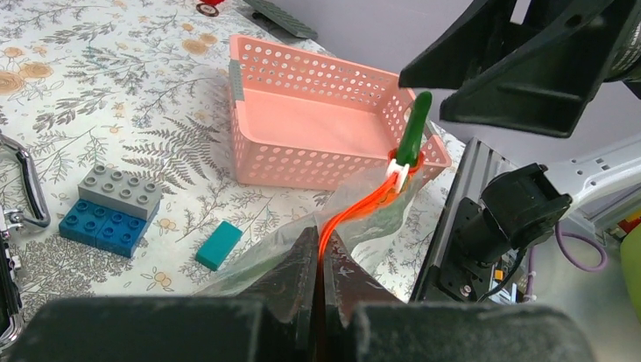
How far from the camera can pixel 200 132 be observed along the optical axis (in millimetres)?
491

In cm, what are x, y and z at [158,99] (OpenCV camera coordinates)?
(-21.5, -10.8, 50.1)

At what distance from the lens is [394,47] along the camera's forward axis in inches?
29.91

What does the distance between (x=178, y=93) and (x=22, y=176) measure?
21.8cm

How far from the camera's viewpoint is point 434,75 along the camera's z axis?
0.881 feet

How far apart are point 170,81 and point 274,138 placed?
166 mm

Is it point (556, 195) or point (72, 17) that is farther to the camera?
point (72, 17)

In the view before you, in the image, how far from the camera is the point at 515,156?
76.6 centimetres

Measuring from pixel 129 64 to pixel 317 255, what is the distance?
0.519 meters

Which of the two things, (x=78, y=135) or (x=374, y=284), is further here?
(x=78, y=135)

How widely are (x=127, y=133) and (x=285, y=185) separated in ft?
0.645

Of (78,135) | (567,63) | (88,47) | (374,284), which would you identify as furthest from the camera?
(88,47)

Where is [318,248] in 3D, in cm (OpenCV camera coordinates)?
(-0.1, 2.2, 12.0)

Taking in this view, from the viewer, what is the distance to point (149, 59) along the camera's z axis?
54.5 cm

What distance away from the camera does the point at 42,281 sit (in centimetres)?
31.2

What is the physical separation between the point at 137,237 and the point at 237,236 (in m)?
0.096

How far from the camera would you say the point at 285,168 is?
44.8 cm

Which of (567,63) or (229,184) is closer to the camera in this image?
(567,63)

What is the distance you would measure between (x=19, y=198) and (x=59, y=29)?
287mm

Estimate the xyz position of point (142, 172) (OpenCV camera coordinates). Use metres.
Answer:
(-0.197, -0.009, 0.418)

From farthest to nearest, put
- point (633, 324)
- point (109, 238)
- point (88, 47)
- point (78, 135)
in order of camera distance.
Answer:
point (633, 324)
point (88, 47)
point (78, 135)
point (109, 238)

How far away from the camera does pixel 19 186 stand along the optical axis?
0.355 m

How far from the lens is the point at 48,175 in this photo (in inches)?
14.74
